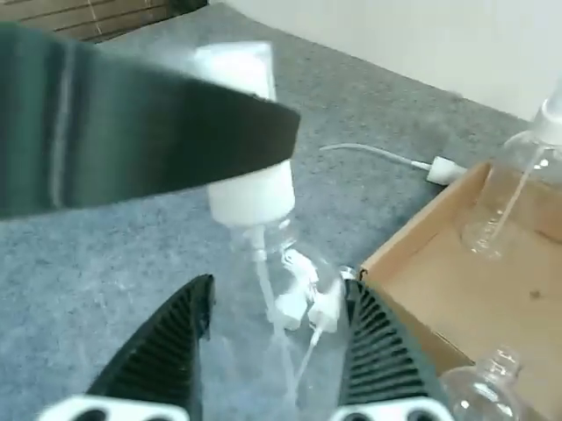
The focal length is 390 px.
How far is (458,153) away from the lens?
1.215 ft

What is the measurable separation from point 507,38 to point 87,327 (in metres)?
0.432

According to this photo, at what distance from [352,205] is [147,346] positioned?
0.838 feet

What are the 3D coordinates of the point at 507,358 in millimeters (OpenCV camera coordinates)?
(99, 67, 181)

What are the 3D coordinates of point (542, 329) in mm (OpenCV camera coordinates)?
(155, 73, 246)

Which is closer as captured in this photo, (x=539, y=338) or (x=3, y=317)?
(x=539, y=338)

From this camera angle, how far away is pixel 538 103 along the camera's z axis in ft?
1.273

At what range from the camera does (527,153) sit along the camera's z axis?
230 millimetres

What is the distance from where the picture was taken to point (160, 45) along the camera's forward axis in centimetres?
55.1

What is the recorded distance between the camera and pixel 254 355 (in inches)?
4.70

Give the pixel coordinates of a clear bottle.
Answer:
(299,263)

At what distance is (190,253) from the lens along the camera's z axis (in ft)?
0.981

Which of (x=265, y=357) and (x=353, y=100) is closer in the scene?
(x=265, y=357)

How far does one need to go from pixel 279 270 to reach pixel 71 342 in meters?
0.205

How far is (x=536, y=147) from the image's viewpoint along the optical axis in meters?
0.224

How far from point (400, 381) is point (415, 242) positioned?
0.665 ft

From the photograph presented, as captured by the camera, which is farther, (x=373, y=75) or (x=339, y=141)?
(x=373, y=75)

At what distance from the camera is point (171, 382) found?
0.084 meters
